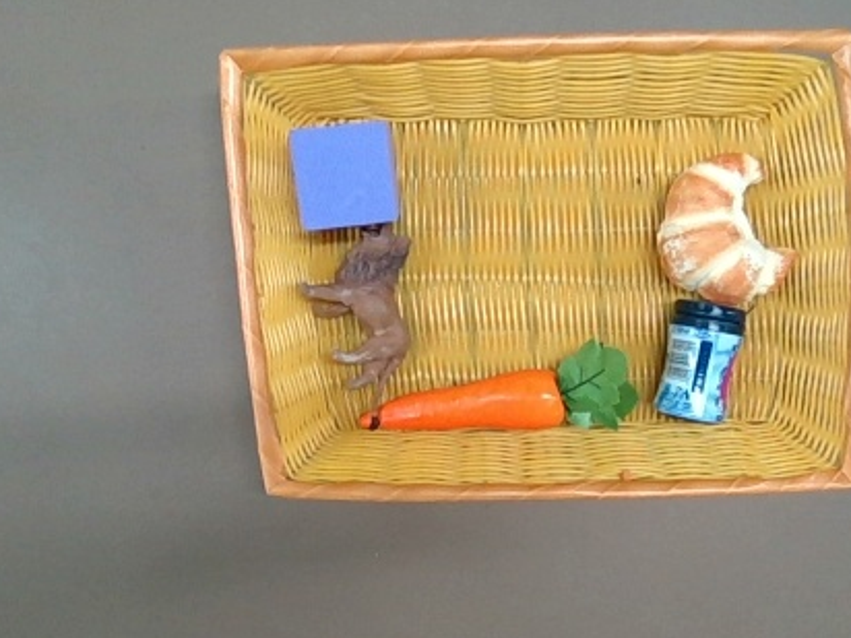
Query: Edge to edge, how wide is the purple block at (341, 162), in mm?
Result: ~59 millimetres
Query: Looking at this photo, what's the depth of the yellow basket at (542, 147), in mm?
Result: ~545 millimetres
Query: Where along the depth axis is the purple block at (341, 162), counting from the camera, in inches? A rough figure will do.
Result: ~19 inches
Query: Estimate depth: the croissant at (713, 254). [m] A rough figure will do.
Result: ~0.51 metres
